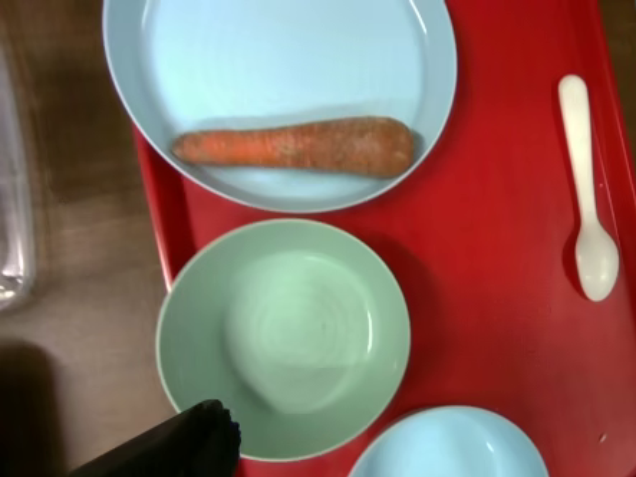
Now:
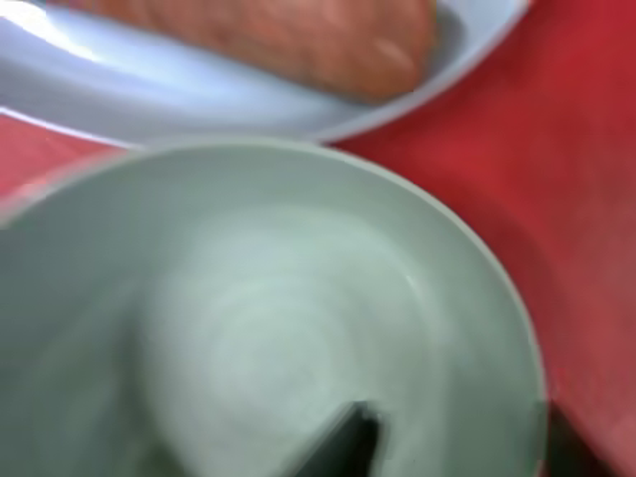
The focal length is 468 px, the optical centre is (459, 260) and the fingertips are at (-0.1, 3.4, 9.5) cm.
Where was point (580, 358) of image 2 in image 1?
[520, 280]
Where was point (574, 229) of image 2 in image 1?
[498, 218]
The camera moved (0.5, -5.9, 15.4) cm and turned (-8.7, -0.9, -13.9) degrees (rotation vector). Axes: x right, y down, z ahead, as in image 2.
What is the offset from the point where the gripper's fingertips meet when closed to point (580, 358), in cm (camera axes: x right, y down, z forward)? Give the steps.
Same point in image 1: (520, 280)
Lens distortion: small
Corrected for the turn = (520, 280) rotated by (8.7, 0.9, 13.9) degrees = (530, 224)
Parallax in y = 224 - 358 = -134 px
Pixels from centre = 224 - 260 = -36 px
Depth = (focal length · move down - pixels from centre · move ahead) / parallax = (468 · (-5.9) - (-36) · 15.4) / (-134) = (-2761.2 - (-554.4)) / (-134) = -2206.8 / (-134) = 16.5 cm
Right of the camera = (x - centre x) · depth / focal length = (580 - 459) · 16.5 / 468 = 4.3 cm
Down from the camera = (y - centre y) · depth / focal length = (358 - 260) · 16.5 / 468 = 3.5 cm
Offset = (right, down, depth) - fingertips = (4.3, 3.5, 16.5) - (-0.1, 3.4, 9.5) = (4.4, 0.1, 7.0) cm
Would the fingertips close on that exact spot? no
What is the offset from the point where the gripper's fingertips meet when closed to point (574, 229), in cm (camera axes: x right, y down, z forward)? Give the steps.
Same point in image 1: (498, 218)
Lens distortion: small
Corrected for the turn = (498, 218) rotated by (8.7, 0.9, 13.9) degrees = (524, 157)
Parallax in y = 157 - 229 = -72 px
Pixels from centre = 157 - 260 = -103 px
Depth = (focal length · move down - pixels from centre · move ahead) / parallax = (468 · (-5.9) - (-103) · 15.4) / (-72) = (-2761.2 - (-1586.2)) / (-72) = -1175 / (-72) = 16.3 cm
Right of the camera = (x - centre x) · depth / focal length = (574 - 459) · 16.3 / 468 = 4.0 cm
Down from the camera = (y - centre y) · depth / focal length = (229 - 260) · 16.3 / 468 = -1.1 cm
Offset = (right, down, depth) - fingertips = (4.0, -1.1, 16.3) - (-0.1, 3.4, 9.5) = (4.1, -4.5, 6.8) cm
Would the fingertips close on that exact spot? no
